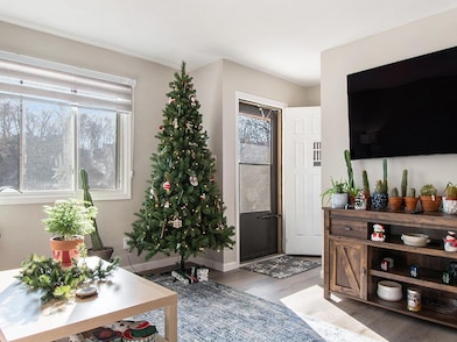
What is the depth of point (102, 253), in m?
3.332
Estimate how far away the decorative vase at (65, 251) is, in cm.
215.0
